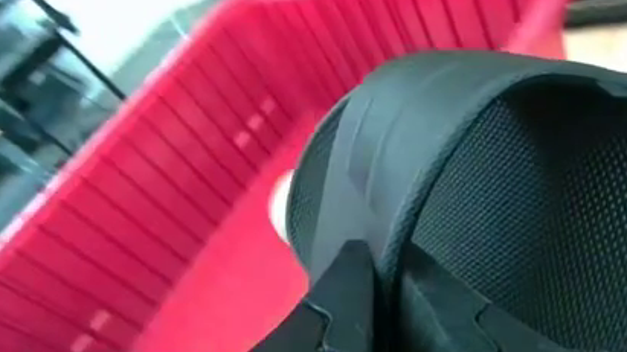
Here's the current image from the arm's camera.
[request] Estimate the camera's range to pixel [23, 200]. Use cm.
[reply] Its depth is about 285.7 centimeters.
[request] From the camera's point of view, which is nearer: pixel [551, 229] or pixel [365, 69]?
[reply] The nearer one is pixel [551, 229].
[request] Depth reading at pixel [75, 230] in cm?
[reply] The camera is 54.5 centimeters from pixel [75, 230].
[request] Relative to the camera, is pixel [70, 95] farther off than pixel [505, 176]? True or false?
[reply] true
[request] So how far away from us is pixel [106, 31] in this picture in cm?
[reply] Somewhere near 417.8 centimeters.
